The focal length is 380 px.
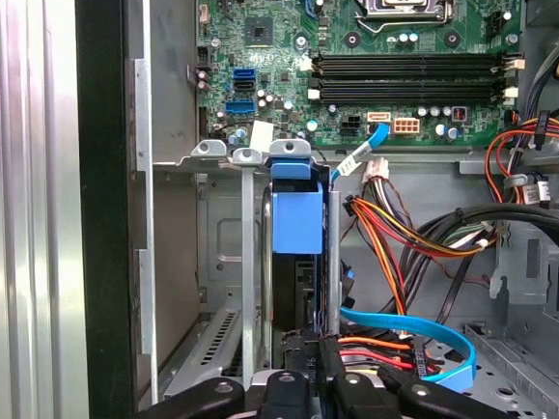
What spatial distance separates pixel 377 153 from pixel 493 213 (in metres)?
0.10

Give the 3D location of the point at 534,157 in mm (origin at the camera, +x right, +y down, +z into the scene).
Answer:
(176, -36, 261)

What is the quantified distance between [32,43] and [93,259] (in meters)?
0.28

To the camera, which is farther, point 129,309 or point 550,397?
point 550,397

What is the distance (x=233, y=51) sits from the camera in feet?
0.98

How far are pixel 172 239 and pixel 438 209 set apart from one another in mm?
209

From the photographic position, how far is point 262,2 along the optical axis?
0.29m

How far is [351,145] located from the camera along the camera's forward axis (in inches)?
11.87

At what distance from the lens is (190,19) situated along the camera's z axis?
0.29m

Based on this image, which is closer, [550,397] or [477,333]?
[550,397]

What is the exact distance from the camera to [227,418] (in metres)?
0.10

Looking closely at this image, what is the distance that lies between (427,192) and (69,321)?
329 mm

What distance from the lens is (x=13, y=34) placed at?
1.068 feet

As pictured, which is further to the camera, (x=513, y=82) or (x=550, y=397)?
(x=513, y=82)

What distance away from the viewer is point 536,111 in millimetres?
282

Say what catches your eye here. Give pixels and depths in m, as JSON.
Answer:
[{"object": "drive cage", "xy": [247, 262], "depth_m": 0.170}, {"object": "disk", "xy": [296, 233], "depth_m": 0.164}]

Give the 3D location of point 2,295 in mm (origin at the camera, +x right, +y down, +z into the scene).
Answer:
(-250, 78, 342)

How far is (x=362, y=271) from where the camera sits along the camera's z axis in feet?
1.04
